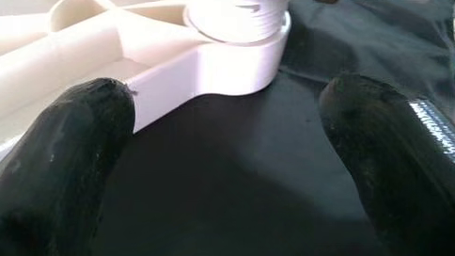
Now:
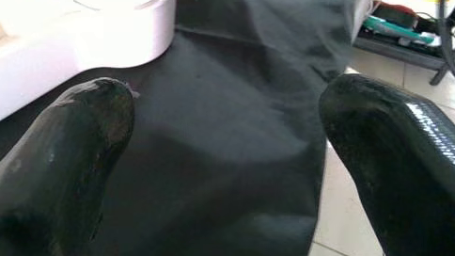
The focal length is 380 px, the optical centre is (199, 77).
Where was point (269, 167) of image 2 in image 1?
hidden
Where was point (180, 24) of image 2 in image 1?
[285, 66]
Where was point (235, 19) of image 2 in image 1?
[339, 64]
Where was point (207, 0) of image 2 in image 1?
[309, 42]
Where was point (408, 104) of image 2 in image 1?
on the gripper
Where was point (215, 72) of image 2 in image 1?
hidden
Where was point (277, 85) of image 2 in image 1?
hidden
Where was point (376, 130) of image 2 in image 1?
on the gripper
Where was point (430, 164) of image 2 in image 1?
on the gripper
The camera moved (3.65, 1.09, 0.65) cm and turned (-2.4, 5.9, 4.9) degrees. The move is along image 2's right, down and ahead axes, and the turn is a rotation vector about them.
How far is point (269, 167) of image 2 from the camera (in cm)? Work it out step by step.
In image 1: hidden, so can't triangulate
Estimated depth ~ 15.9 cm
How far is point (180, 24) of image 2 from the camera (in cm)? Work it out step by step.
In image 1: (285, 66)
Lens distortion: small
Without the rotation = (285, 66) rotated by (2.4, -5.9, -4.9) degrees = (243, 45)
Parallax in x = 243 - 180 = 63 px
Pixels from centre = 243 - 199 = 44 px
Depth = (focal length * move right - pixels from centre * move ahead) / parallax = (380 * 3.65 - 44 * 0.65) / 63 = (1387 - 28.6) / 63 = 1358.4 / 63 = 21.6 cm
